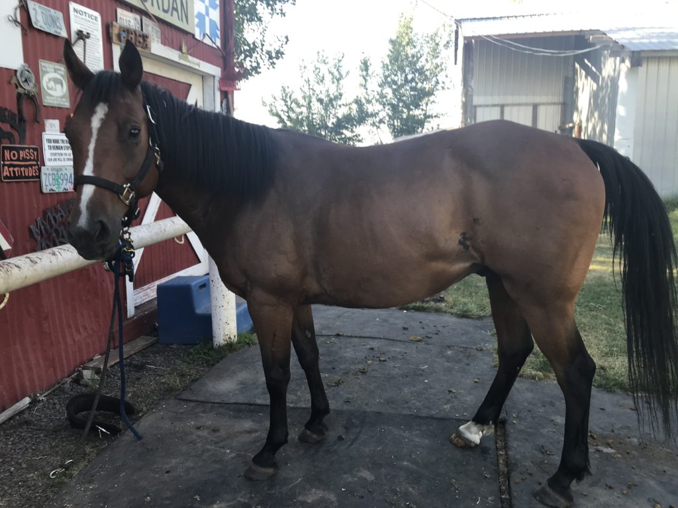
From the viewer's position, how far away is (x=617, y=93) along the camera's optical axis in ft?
36.0

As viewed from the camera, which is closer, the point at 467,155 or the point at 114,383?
the point at 467,155

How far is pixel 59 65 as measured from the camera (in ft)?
11.2

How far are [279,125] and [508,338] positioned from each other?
76.5 ft

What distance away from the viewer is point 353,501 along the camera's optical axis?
225cm

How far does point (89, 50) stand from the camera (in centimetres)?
374

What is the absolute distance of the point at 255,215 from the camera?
2426mm

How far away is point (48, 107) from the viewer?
335 centimetres

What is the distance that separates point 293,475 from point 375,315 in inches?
109

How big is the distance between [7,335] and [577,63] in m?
15.6

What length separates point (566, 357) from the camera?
227 centimetres

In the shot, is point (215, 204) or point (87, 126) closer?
point (87, 126)

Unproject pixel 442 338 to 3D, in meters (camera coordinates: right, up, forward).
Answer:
(0.93, -0.76, 4.41)

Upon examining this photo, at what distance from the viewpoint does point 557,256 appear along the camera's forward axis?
220cm

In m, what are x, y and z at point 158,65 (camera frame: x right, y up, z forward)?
(-1.76, 1.85, 4.79)

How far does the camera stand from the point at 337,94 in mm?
25875

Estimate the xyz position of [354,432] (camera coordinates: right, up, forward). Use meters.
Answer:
(0.09, -1.04, 2.85)

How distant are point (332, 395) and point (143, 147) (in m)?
2.03

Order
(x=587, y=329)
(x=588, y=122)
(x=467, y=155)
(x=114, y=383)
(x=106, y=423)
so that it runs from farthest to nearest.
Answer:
(x=588, y=122), (x=587, y=329), (x=114, y=383), (x=106, y=423), (x=467, y=155)

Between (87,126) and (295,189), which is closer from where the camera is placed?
(87,126)

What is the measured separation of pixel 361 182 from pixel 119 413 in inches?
84.5

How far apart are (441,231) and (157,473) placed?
6.10ft

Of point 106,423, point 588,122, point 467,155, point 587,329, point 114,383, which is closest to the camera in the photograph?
point 467,155
